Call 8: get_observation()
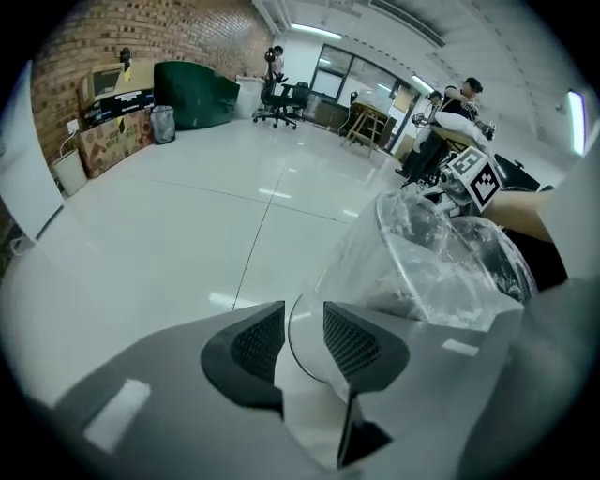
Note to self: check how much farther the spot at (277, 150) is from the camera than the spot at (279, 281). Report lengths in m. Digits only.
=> 0.653
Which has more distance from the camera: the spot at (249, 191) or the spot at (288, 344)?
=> spot at (249, 191)
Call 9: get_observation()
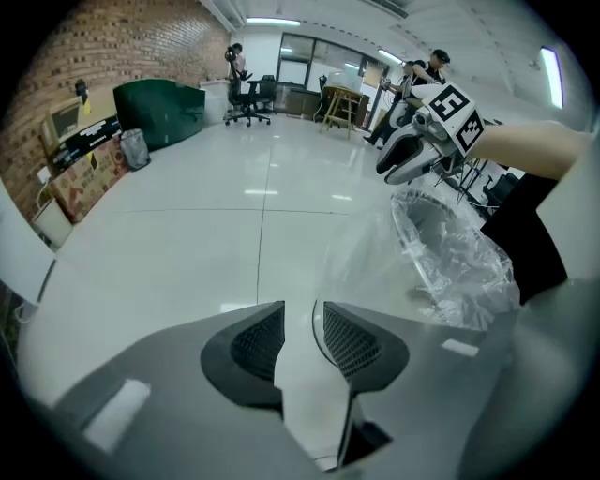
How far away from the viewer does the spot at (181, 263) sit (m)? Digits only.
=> 0.336
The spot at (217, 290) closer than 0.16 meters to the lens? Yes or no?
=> No
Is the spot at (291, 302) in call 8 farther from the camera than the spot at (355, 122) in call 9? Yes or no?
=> No
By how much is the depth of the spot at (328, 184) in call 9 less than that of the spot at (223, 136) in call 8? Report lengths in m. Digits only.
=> 0.246
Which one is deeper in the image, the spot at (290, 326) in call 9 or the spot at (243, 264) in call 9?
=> spot at (243, 264) in call 9
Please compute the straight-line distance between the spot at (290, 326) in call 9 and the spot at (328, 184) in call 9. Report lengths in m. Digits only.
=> 0.705
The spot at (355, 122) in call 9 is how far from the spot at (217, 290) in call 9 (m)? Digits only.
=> 4.580
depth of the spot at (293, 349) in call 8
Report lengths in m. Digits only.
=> 0.254
